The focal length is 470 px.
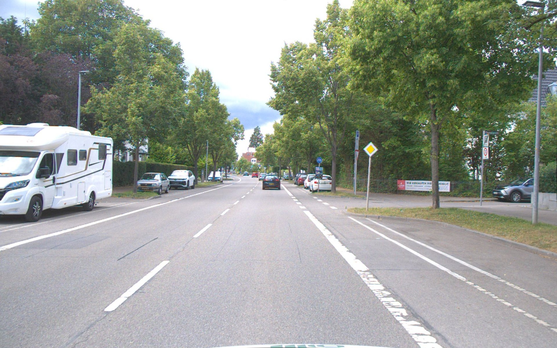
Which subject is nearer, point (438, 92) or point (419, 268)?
point (419, 268)

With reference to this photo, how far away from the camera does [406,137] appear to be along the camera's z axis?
34.8 meters

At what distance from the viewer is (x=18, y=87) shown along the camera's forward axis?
1048 inches

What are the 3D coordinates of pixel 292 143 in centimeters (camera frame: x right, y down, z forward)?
(109, -300, 5244)

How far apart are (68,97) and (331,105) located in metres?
17.1

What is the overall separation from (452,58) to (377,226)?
281 inches

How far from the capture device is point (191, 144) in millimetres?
52343

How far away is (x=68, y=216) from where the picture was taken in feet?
52.3

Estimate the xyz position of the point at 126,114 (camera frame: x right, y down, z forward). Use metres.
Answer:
(-9.03, -3.09, 26.94)

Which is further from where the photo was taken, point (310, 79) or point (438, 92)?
point (310, 79)

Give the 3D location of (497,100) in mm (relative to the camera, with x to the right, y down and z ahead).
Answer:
(8773, -2769, 19192)

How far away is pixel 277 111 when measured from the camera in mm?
35281

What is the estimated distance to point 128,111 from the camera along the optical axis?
2565 centimetres

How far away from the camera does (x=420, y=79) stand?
17.6 meters

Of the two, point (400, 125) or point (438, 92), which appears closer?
point (438, 92)

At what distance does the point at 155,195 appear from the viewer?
89.1 ft

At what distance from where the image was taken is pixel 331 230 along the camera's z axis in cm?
1284

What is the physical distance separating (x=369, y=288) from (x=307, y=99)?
27.4 meters

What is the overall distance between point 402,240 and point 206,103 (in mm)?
40074

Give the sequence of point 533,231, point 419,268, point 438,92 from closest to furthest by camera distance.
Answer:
point 419,268 < point 533,231 < point 438,92

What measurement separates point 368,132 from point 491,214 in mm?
23749

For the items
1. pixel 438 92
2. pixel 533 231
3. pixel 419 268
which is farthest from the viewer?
pixel 438 92

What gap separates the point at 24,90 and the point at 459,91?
74.9ft
